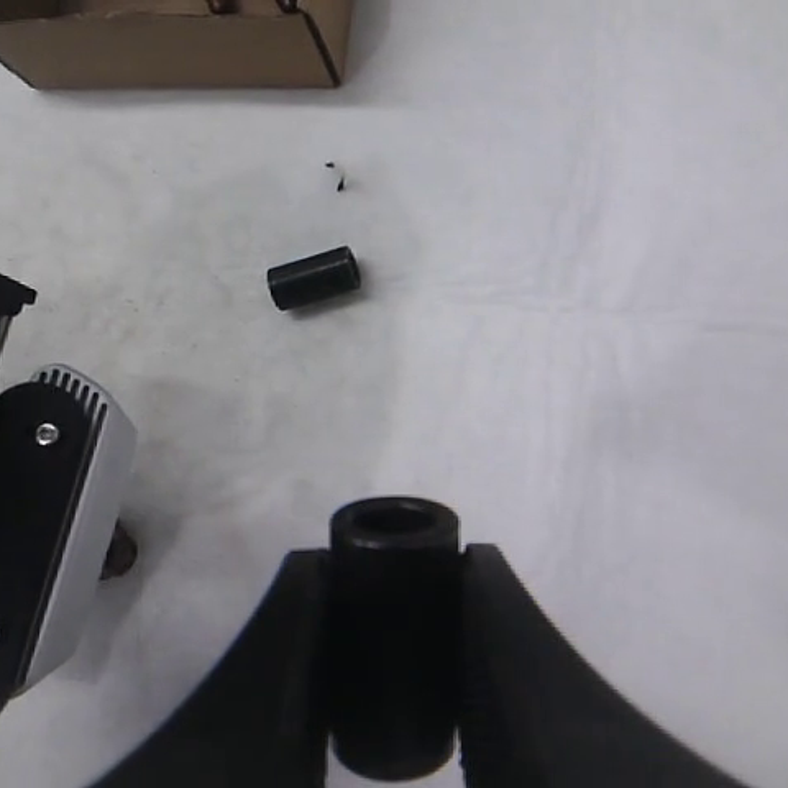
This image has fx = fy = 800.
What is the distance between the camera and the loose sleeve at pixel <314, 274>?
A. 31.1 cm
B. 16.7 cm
A. 31.1 cm
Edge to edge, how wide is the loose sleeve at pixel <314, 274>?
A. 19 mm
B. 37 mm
A. 19 mm
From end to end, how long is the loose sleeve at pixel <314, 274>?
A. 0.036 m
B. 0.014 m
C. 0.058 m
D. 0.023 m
A. 0.036 m
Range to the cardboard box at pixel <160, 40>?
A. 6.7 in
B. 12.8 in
B. 12.8 in
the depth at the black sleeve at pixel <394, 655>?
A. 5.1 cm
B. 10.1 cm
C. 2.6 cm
B. 10.1 cm
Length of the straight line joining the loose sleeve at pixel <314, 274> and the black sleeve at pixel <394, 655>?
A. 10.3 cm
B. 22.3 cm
B. 22.3 cm
